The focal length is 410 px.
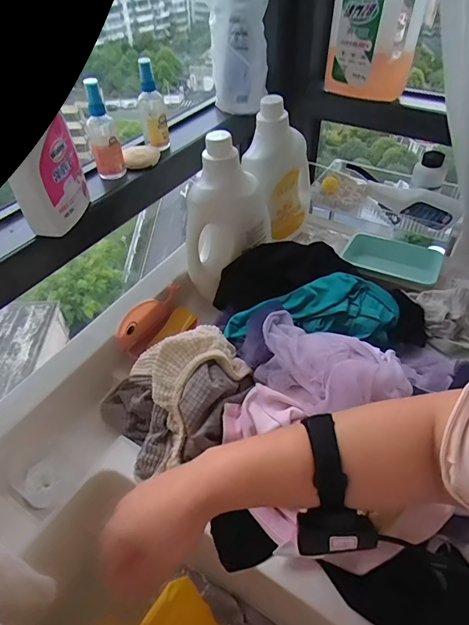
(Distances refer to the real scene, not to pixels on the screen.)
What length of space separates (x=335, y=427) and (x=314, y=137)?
83.2 cm

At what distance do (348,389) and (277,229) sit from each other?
44.7cm

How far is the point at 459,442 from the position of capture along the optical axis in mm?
313

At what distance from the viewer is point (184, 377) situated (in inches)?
21.10

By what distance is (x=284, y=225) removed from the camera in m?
0.84

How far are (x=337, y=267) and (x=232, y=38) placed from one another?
442mm

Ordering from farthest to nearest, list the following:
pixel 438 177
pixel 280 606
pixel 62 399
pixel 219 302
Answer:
pixel 438 177 → pixel 219 302 → pixel 62 399 → pixel 280 606

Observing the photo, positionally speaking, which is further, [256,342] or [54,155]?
[256,342]

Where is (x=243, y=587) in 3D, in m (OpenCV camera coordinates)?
(0.012, 0.372, 0.557)

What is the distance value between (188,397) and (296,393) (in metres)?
0.14

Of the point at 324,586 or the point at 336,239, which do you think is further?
the point at 336,239

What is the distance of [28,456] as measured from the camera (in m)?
0.58

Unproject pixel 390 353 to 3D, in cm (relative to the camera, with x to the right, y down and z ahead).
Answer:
(19.5, 5.1, 51.5)

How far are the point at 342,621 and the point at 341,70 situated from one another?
35.66 inches

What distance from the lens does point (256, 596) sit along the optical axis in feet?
1.80

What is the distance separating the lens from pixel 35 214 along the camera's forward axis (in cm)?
50.2

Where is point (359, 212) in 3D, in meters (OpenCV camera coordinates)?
(0.269, -0.215, 0.888)

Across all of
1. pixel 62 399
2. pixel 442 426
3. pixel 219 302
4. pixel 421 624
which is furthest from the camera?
pixel 219 302

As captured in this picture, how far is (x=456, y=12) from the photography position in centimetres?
62.5

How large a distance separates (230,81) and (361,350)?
1.865 feet

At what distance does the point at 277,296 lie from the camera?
0.65 m

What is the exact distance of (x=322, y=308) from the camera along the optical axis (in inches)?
25.05

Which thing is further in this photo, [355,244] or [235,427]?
[355,244]
